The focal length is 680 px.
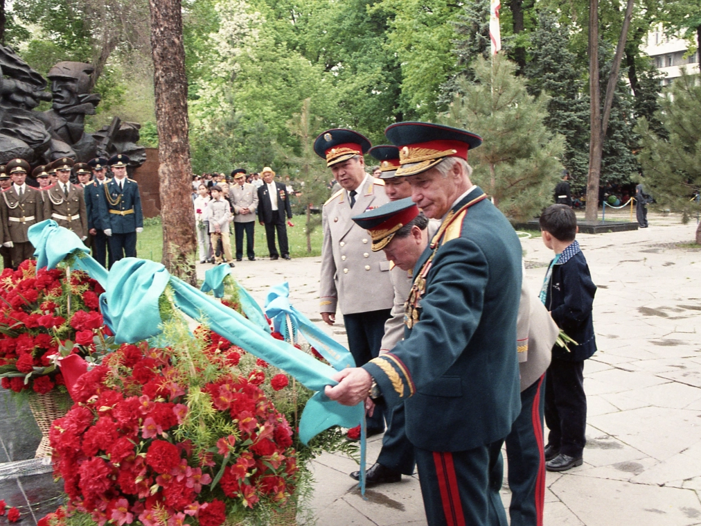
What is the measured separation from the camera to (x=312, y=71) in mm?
33373

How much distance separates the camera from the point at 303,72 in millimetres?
33372

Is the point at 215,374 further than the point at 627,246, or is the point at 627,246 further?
the point at 627,246

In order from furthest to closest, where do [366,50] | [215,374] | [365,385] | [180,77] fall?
[366,50], [180,77], [215,374], [365,385]

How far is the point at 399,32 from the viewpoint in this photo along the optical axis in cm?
2971

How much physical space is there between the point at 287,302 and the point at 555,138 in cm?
1112

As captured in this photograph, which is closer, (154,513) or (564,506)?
(154,513)

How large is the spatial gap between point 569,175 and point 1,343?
25332mm

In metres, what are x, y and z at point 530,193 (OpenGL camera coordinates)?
(3.40, 1.30, -12.80)

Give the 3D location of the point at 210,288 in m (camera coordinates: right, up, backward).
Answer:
(-0.74, -0.14, -3.60)

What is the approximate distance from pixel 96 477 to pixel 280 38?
38955 mm

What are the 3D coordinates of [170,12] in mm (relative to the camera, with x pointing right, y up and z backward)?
(-2097, 2906, -7900)

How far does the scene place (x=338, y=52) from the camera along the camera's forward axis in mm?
37999

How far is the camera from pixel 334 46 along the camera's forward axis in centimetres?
3856

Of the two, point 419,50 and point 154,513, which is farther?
point 419,50

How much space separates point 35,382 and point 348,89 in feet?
101

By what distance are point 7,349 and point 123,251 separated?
9152 mm

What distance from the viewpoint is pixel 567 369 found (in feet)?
13.3

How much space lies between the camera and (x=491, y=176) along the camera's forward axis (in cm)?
1296

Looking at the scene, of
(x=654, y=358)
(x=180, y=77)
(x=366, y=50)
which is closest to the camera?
(x=654, y=358)

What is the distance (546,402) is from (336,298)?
1567 mm

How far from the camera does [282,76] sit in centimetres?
3456

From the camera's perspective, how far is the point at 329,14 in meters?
37.6
